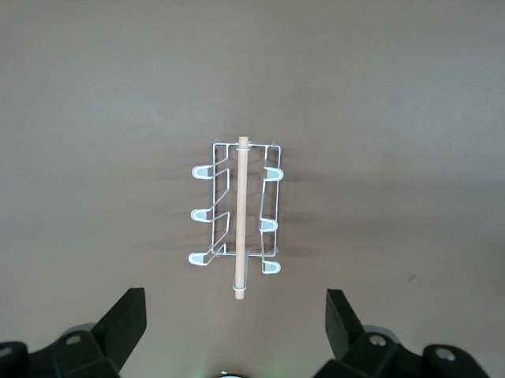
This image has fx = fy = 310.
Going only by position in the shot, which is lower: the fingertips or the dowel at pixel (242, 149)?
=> the fingertips
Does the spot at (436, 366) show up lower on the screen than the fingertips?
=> yes
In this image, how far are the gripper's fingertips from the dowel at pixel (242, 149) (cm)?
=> 29.5
